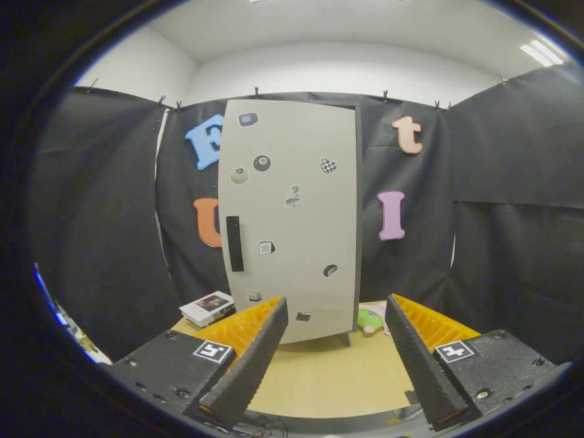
Q: I want to know how far the surface at (176, 151) is from the camera. Measure in m.
A: 1.05
Q: How far away does the surface at (500, 221) sit from the point where this was shot (m)?
A: 0.60
Q: What is the distance between the camera and the surface at (370, 270) (m)?
A: 0.98
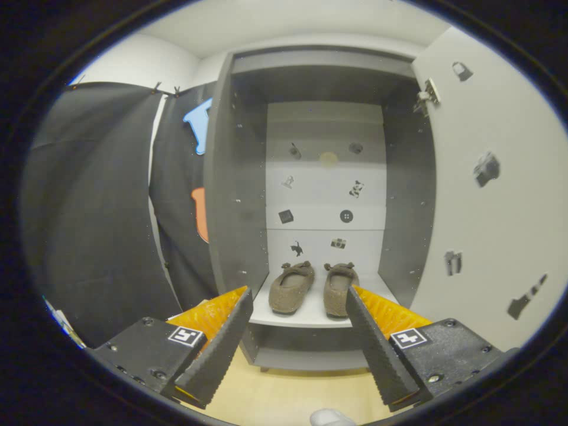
Q: I want to know how far the white shelf at (305, 316) is from the camera. Measure in m.
A: 0.36
Q: How far away does the surface at (347, 351) sit from the point where this was shot (m)?
A: 0.38
Q: What is the distance between the camera and the surface at (202, 187) (m)?
A: 0.89
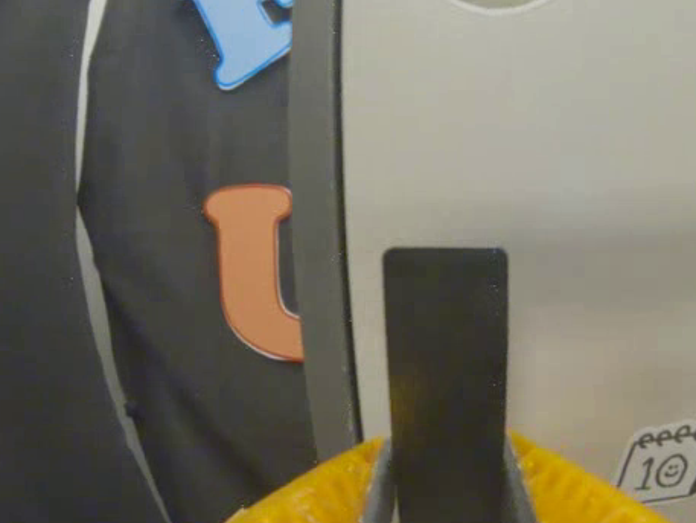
Q: I want to know how far the cabinet door at (689, 195) is from the camera. Measure in m.
A: 0.12
Q: How far away does the surface at (591, 511) sit from the point where this was shot (m)?
A: 0.09
Q: What is the distance between the camera and the handle at (445, 410) (m)?
A: 0.12
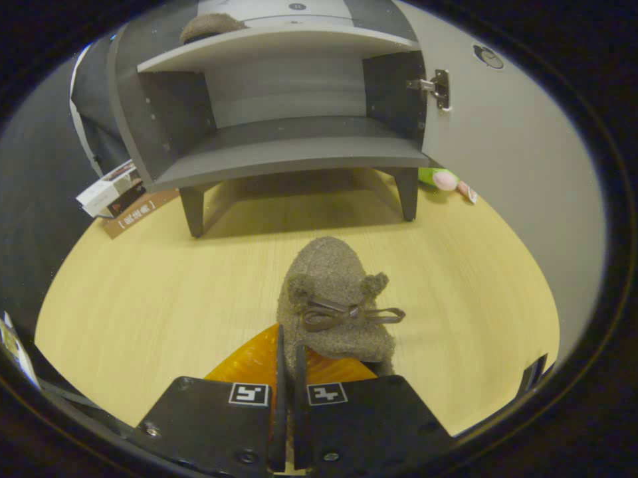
Q: I want to know how far the wooden floor at (153, 293) is from the camera. Measure in m.
A: 0.22
Q: How far away does the brown card at (135, 215) sit from the point where this was shot (m)?
A: 0.33
Q: What is the distance between the camera and the grey shoe cabinet at (280, 153) (m)?
A: 0.22
